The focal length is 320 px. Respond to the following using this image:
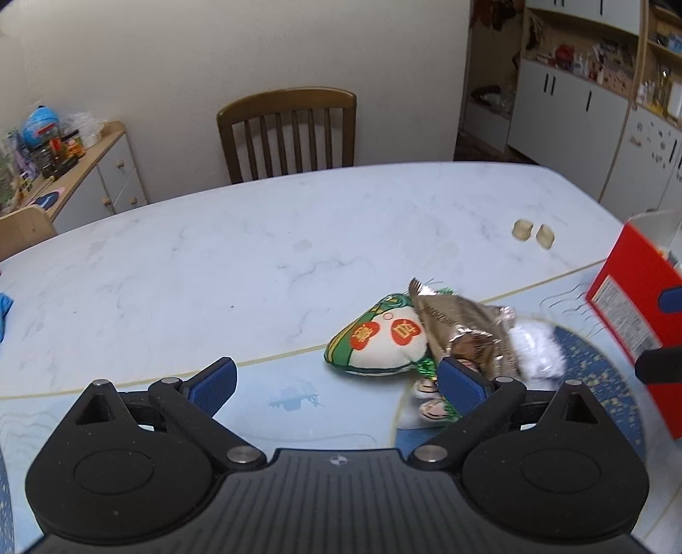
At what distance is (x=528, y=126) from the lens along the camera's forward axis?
6.094ft

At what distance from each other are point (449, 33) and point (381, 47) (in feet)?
0.962

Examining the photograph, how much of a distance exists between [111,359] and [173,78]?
897 mm

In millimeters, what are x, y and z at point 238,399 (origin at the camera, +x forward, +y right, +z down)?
(212, -71, 83)

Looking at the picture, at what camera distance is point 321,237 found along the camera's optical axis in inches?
13.54

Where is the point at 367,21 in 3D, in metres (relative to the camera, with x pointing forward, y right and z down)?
(0.777, 0.098, -0.855)

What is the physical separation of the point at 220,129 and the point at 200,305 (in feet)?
2.439

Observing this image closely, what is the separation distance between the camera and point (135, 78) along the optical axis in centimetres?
66.9

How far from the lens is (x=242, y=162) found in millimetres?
952

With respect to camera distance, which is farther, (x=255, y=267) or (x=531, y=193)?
(x=531, y=193)

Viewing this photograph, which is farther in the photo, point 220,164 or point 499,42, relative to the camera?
point 499,42

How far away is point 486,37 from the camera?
1902 mm

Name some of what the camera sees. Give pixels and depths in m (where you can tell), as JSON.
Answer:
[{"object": "green-and-white pouch", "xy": [377, 339], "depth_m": 0.202}, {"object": "shiny brown snack packet", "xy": [463, 324], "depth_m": 0.199}, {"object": "wooden chair", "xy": [296, 142], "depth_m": 0.972}, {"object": "red-and-white box", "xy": [627, 290]}, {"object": "marble table", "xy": [213, 264], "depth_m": 0.316}]

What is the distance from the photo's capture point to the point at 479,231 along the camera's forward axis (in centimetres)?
35.5

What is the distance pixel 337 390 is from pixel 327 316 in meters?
0.070

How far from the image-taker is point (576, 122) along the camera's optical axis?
1.436m

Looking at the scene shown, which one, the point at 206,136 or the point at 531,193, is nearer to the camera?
the point at 531,193

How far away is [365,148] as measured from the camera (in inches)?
43.61
